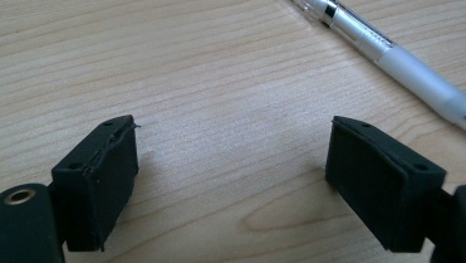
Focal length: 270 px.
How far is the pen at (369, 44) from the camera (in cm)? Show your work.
Physical size ~ 1.1 cm
Edges: (363, 54), (378, 33)
Size in pixels = sqrt((378 - 363)**2 + (54 - 33)**2) = 26 px
Distance = focal length * physical size / size in pixels = 270 * 1.1 / 26 = 11.4 cm
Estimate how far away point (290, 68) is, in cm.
12.9
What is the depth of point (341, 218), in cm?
9.7
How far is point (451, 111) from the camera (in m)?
0.110
